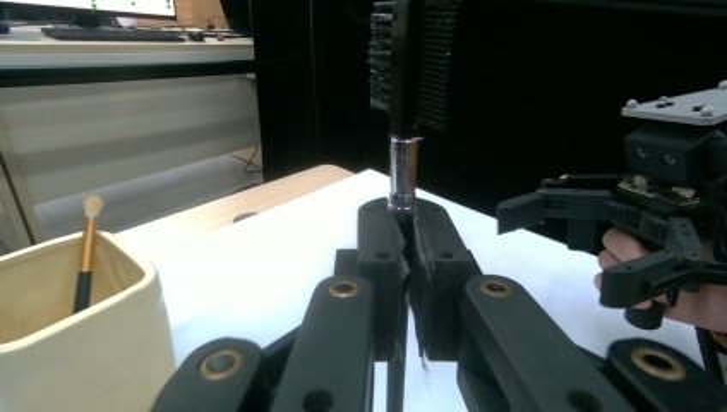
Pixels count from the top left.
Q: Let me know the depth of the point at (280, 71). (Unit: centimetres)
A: The camera is 131.9 cm from the point at (280, 71).
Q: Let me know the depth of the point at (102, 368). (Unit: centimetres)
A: The camera is 20.0 cm from the point at (102, 368).
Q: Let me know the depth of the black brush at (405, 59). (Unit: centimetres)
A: The camera is 8.1 cm from the black brush at (405, 59).
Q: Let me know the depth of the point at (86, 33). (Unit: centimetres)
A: The camera is 129.6 cm from the point at (86, 33).
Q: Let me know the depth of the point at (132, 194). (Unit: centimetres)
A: The camera is 165.0 cm from the point at (132, 194).
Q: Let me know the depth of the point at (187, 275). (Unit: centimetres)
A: The camera is 37.9 cm from the point at (187, 275).
